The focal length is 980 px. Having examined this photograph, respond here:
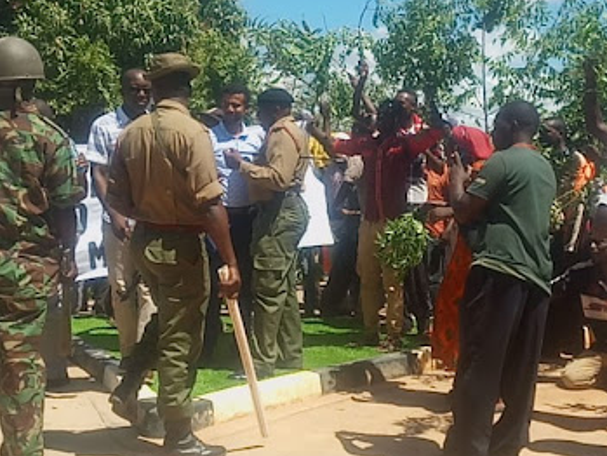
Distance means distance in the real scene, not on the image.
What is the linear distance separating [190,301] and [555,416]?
2700 millimetres

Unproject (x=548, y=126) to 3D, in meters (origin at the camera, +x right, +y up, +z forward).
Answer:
(1.63, 0.68, 6.45)

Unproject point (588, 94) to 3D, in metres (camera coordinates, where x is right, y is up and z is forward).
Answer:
(1.68, 0.78, 5.70)

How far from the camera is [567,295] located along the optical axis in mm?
7623

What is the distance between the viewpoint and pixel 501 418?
5328mm

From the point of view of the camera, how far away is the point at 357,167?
420 inches

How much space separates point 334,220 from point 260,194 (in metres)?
3.85

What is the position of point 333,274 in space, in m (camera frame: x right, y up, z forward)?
(0.32, -0.50, 10.62)

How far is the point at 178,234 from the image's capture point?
5351 millimetres

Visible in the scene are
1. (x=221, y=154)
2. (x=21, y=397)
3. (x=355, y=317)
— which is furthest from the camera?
(x=355, y=317)

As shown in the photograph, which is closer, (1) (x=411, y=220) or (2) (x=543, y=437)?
(2) (x=543, y=437)

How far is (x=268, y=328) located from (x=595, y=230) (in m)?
3.47

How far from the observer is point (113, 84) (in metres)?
18.3

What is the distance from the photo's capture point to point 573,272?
739 cm

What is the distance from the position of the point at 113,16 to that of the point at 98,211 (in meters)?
12.1

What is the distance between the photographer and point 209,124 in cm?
826

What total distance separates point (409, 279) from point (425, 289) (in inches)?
7.7

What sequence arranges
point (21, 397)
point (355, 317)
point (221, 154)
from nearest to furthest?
point (21, 397), point (221, 154), point (355, 317)

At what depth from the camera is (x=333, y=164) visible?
11.0 m

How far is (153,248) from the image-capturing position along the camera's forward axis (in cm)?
533

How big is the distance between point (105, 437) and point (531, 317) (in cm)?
260

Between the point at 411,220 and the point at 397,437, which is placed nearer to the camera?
the point at 397,437

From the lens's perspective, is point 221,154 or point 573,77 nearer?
point 573,77
